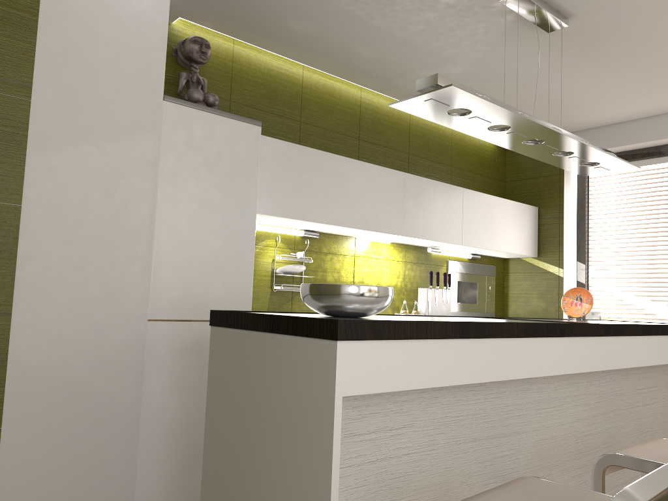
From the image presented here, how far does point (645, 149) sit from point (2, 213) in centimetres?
441

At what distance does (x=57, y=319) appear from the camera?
2.30 meters

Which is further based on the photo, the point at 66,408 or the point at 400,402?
the point at 66,408

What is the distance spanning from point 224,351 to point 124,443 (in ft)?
3.01

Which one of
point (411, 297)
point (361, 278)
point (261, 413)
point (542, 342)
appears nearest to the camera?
point (261, 413)

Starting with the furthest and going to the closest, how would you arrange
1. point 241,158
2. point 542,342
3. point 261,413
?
point 241,158 → point 542,342 → point 261,413

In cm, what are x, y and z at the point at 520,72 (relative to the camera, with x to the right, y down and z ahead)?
(117, -112, 364)

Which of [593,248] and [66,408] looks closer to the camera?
[66,408]

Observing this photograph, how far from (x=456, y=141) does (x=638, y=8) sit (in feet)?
6.77

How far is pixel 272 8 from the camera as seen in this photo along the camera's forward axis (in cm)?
297

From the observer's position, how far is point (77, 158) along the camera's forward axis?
2.37m

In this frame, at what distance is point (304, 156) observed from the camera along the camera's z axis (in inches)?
131

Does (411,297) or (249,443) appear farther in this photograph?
(411,297)

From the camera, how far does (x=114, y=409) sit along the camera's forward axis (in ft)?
7.97

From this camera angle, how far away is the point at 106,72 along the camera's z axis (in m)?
2.46

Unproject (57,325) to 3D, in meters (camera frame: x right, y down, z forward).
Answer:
(-1.10, 0.30, 2.29)

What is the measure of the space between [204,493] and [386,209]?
227 cm

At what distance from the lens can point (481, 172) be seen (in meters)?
5.03

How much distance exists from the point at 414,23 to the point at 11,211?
215cm

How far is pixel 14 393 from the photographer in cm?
219

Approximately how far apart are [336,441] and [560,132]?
186cm

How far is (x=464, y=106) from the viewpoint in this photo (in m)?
2.33

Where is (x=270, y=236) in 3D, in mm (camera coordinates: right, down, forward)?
(-390, -86, 3548)
